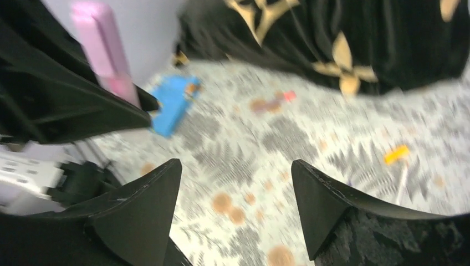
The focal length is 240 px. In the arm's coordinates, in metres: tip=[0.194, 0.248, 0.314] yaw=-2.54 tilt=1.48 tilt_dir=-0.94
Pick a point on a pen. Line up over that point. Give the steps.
Pen: pixel (93, 19)
Going straight down, the gripper lands at: (298, 247)
Gap right in the picture ≈ -0.058 m
Gap up in the picture ≈ 0.063 m
Picture right, in the arm's axes = (cos(yaw), sin(yaw)) = (cos(-2.54), sin(-2.54)) = (-0.824, -0.566)
Picture up, in the arm's axes = (-sin(yaw), cos(yaw)) = (0.566, -0.824)
Move = gap right × picture right + gap up × picture up = -0.058 × (-0.824, -0.566) + 0.063 × (0.566, -0.824) = (0.083, -0.019) m
Goal = tip + move = (0.194, 0.248) + (0.083, -0.019) = (0.277, 0.229) m
Distance to move = √(0.083² + (-0.019)²) = 0.085 m
Lined up before moving (within 0.02 m)? 0.085 ≥ 0.02, so no
